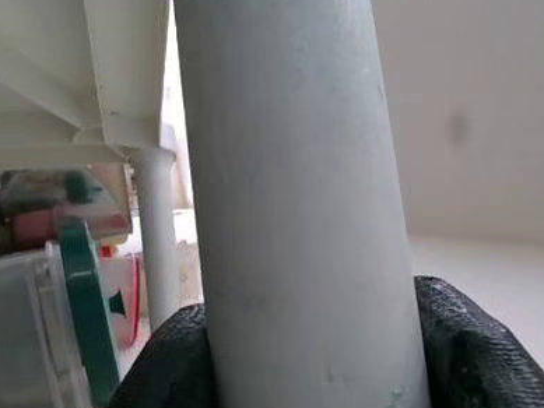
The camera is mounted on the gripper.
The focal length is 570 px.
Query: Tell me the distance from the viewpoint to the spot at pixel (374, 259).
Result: 69 mm
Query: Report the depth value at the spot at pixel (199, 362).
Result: 73 mm
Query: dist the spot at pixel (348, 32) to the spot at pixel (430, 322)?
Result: 39 mm
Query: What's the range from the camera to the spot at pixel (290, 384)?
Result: 68 mm
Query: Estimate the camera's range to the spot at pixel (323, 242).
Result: 69 mm
